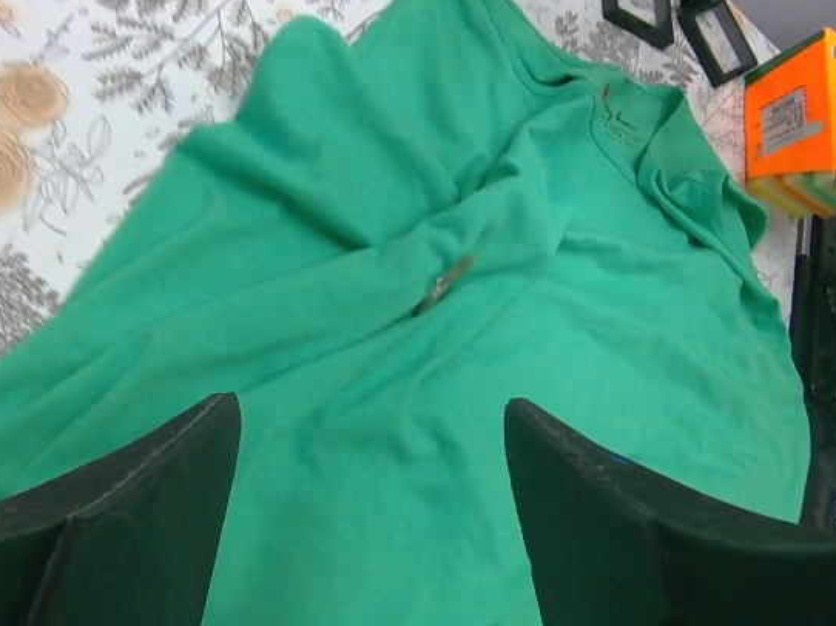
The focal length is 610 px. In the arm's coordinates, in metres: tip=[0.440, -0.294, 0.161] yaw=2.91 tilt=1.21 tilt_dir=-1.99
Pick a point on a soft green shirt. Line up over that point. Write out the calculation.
Soft green shirt: at (266, 276)
Going straight down, the gripper lands at: (243, 451)
Gap right in the picture ≈ 0.008 m
Gap up in the picture ≈ 0.082 m
Picture right, in the arm's axes = (cos(yaw), sin(yaw)) = (cos(2.91), sin(2.91)) = (-0.973, 0.230)
Picture up, in the arm's axes = (-sin(yaw), cos(yaw)) = (-0.230, -0.973)
Move = gap right × picture right + gap up × picture up = 0.008 × (-0.973, 0.230) + 0.082 × (-0.230, -0.973) = (-0.027, -0.078) m
Target = tip + move = (0.440, -0.294) + (-0.027, -0.078) = (0.413, -0.372) m
Distance to move = √((-0.027)² + (-0.078)²) = 0.083 m
Lined up to begin with (within 0.02 m)? 0.083 ≥ 0.02, so no
